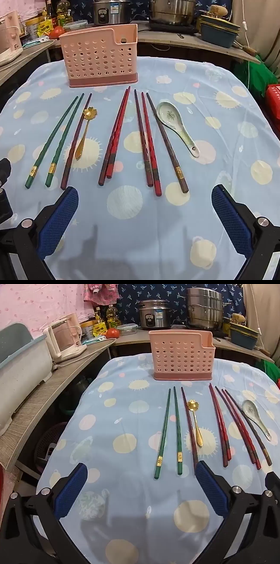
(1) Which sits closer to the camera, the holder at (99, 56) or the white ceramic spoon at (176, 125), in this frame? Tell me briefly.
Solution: The white ceramic spoon is closer to the camera.
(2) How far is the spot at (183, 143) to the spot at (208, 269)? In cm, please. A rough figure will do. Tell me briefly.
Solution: They're about 20 centimeters apart.
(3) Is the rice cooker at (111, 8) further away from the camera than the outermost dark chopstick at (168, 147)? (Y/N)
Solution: Y.
